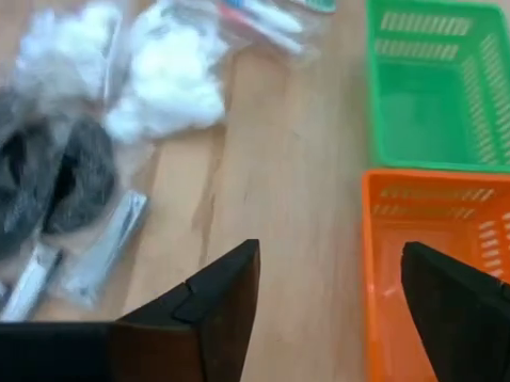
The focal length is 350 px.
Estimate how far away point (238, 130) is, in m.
0.28
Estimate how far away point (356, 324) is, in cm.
23.2
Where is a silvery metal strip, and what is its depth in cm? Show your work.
Location: (45, 256)
Edges: (19, 280), (43, 292)
Apparent size = sqrt((43 - 19)^2 + (292 - 280)^2) = 27 px
True size ≈ 1.7 cm
Distance from the camera = focal length * true size / apparent size = 350 * 1.7 / 27 = 22.0 cm
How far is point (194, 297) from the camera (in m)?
0.07
